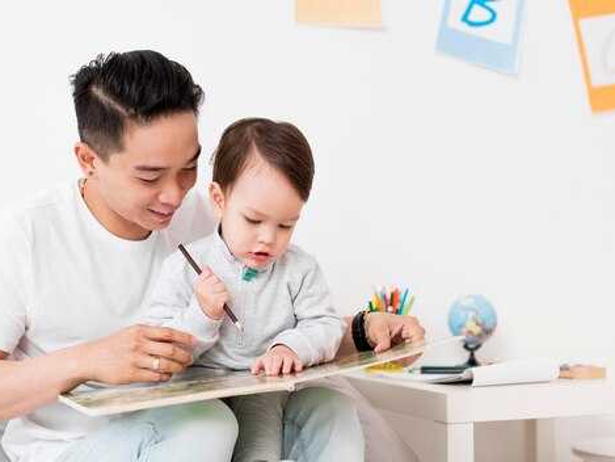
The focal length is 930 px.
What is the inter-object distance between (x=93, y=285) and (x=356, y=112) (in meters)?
0.95

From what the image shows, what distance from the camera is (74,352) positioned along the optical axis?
1.23m

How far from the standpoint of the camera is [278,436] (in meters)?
1.32

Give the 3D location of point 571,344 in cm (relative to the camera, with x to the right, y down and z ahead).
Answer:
(67, 29, 235)

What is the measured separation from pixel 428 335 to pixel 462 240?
0.25 metres

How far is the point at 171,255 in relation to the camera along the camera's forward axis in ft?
4.85

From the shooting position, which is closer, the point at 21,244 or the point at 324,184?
the point at 21,244

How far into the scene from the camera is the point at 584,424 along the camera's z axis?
94.2 inches

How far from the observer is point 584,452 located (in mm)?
1971

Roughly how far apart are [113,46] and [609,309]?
138 cm

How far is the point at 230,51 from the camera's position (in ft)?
6.90

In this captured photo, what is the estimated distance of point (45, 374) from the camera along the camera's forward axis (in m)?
1.23

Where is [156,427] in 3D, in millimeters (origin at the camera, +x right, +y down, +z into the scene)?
(-200, 260, 1236)

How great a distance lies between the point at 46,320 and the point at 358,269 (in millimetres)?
948

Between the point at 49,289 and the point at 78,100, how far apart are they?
29cm

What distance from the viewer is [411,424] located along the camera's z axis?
2.31 meters

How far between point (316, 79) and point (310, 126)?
0.11 m

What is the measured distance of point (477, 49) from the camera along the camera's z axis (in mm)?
2283

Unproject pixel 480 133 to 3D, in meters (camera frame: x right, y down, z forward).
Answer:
(0.43, -0.24, 2.30)

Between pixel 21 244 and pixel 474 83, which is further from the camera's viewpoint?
pixel 474 83

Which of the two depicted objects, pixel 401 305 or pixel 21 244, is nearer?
pixel 21 244
